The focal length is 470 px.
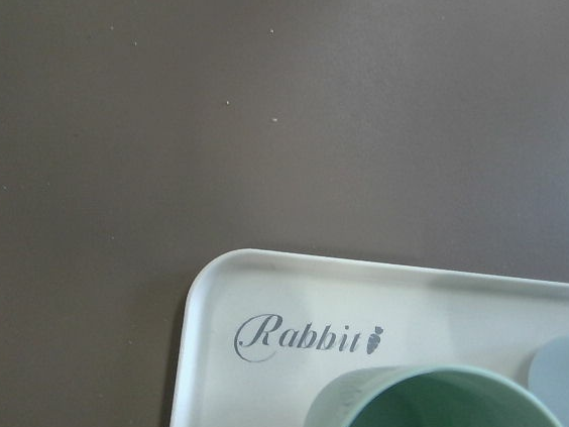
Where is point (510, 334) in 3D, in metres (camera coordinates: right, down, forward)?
(0.141, 0.076, 0.295)

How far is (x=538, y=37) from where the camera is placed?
13.61 inches

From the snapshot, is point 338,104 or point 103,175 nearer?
point 103,175

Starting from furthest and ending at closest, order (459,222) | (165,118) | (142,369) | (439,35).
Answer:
(439,35) > (459,222) > (165,118) > (142,369)

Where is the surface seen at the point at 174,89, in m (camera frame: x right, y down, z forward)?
(-0.068, -0.076, 0.288)

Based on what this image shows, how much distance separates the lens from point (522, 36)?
1.126ft

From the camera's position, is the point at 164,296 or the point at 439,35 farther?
the point at 439,35

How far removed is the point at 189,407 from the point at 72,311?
3.24 inches

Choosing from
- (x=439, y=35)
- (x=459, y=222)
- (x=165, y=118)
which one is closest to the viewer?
(x=165, y=118)

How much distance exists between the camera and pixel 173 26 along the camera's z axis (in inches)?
11.67

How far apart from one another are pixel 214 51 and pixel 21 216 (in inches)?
5.94

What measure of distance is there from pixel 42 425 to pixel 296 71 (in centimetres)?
25.1

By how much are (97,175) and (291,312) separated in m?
0.138

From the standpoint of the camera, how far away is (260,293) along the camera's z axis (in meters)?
0.272

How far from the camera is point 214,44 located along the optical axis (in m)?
0.299

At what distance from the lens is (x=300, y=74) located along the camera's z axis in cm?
30.6

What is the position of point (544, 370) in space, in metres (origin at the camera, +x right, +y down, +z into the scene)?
(0.162, 0.098, 0.294)

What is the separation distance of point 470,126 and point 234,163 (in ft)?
0.534

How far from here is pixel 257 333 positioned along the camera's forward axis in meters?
0.267

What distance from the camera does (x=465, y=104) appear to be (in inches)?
12.74

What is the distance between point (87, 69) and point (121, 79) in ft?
0.068

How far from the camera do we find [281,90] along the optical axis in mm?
301

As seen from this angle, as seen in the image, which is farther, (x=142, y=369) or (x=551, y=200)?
(x=551, y=200)
